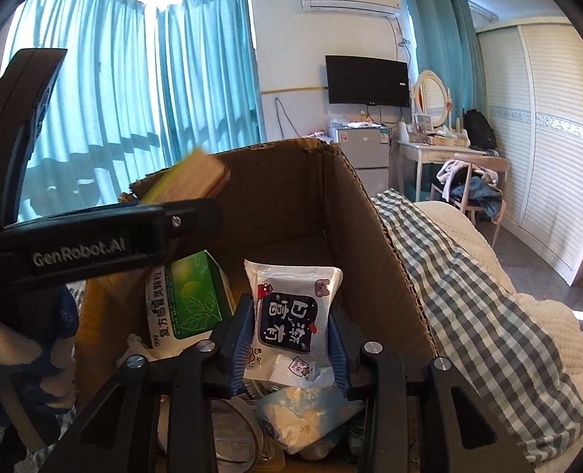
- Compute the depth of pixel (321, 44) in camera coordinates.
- Somewhere near 1.516 meters.
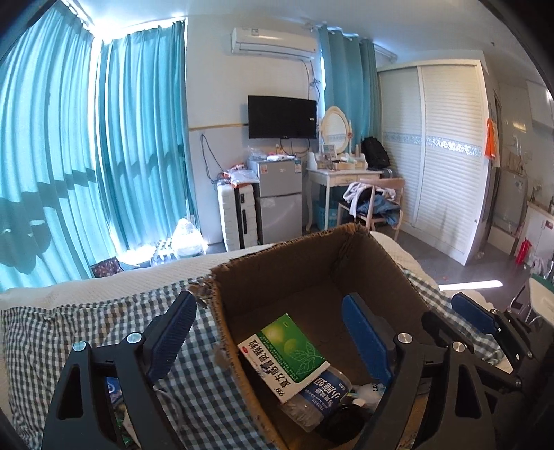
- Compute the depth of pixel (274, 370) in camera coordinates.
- Somewhere near 0.209 meters.
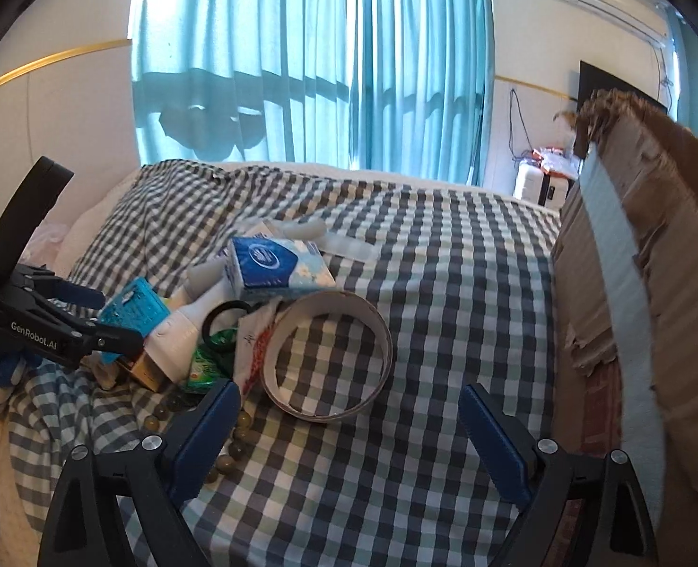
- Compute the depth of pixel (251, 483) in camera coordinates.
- Somewhere near 0.129 meters.
